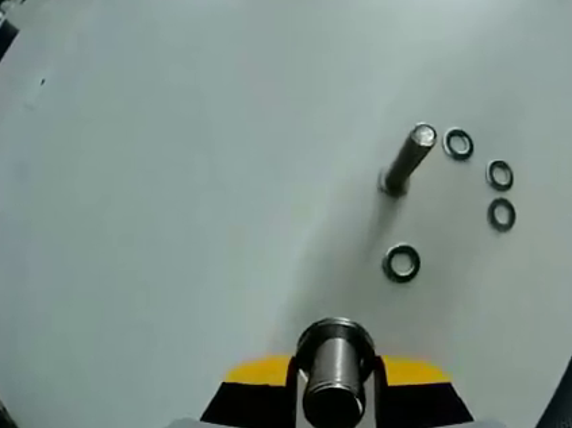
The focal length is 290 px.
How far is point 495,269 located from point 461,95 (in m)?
0.111

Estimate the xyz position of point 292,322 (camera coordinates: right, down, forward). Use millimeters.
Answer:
(3, 57, 145)

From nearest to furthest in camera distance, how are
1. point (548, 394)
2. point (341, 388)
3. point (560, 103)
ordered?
point (341, 388) → point (548, 394) → point (560, 103)

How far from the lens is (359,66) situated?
161mm

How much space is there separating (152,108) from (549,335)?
316 millimetres

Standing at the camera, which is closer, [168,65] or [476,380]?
[476,380]

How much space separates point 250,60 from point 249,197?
9.8 cm

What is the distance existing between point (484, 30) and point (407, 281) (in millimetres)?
205

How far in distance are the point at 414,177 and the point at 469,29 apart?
143 millimetres

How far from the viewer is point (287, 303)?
0.147 m

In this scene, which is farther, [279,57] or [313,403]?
[279,57]

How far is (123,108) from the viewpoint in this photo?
19.4 cm

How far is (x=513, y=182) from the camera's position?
0.131m

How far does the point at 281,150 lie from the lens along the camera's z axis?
0.161 meters

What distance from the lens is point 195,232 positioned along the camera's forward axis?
163 mm

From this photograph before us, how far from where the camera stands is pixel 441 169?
14.2 cm

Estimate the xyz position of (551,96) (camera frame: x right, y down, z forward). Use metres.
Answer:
(0.194, -0.096, 0.133)

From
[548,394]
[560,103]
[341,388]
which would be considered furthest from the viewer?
[560,103]

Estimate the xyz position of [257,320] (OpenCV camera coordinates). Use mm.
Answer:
(-17, 57, 148)

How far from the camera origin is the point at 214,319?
0.502 ft

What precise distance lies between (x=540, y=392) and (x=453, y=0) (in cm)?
31.1

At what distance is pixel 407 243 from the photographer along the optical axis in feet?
0.458
